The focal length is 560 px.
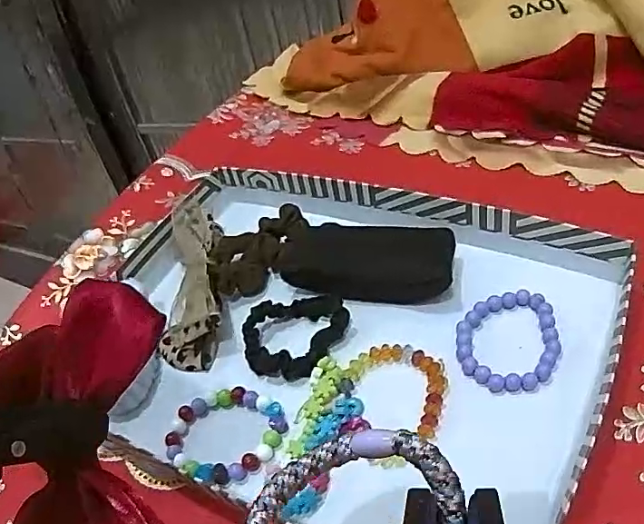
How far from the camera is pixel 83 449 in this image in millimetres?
166

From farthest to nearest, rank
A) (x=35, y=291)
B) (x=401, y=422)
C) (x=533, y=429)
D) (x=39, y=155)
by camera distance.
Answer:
(x=39, y=155) → (x=35, y=291) → (x=401, y=422) → (x=533, y=429)

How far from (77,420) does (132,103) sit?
1209 mm

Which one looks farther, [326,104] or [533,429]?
[326,104]

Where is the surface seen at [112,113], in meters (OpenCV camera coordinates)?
(-0.527, -0.379, 1.291)

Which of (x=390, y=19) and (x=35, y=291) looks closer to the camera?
(x=35, y=291)

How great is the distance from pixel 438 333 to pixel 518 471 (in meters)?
0.100

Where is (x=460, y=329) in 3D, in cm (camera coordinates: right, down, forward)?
(8.0, 3.9, 31.7)

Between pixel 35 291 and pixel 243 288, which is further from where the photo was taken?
pixel 35 291

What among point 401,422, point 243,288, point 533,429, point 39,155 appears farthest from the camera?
point 39,155

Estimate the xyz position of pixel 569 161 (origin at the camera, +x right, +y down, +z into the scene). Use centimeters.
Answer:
(19.8, -8.9, 42.6)

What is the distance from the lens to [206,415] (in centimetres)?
32.3

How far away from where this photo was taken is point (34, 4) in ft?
3.407

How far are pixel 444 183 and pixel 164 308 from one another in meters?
0.236

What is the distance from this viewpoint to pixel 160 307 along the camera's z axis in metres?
0.408

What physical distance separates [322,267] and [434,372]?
9.9cm

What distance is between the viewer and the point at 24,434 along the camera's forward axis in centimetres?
14.2

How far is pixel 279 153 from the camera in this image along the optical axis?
0.534 meters

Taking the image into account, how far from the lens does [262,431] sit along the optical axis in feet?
0.997

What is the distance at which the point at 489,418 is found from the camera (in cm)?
27.6

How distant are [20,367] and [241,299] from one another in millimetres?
224

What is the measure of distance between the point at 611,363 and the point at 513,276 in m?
0.106

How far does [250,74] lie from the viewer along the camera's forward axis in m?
1.004
